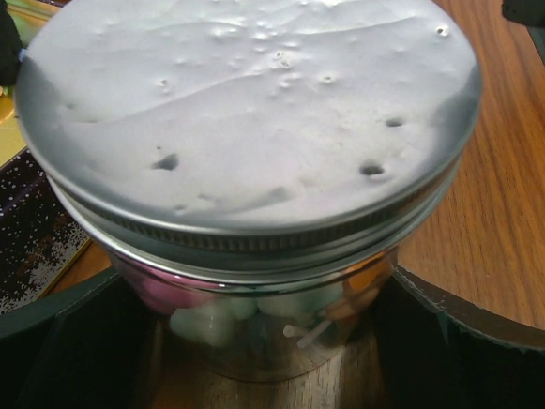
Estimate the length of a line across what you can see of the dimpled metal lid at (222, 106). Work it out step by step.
Actual span ≈ 7.6 cm
Edge pixels: (18, 106), (476, 106)
Span in pixels = 476 - 18 = 458 px
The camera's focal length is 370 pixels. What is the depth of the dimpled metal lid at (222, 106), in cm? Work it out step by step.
Depth = focal length * actual span / span in pixels = 370 * 7.6 / 458 = 6.1 cm
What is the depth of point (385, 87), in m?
0.064
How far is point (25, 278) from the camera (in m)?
0.132
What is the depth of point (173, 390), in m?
0.126
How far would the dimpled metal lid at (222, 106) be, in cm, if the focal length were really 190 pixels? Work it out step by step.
Depth = focal length * actual span / span in pixels = 190 * 7.6 / 458 = 3.2 cm
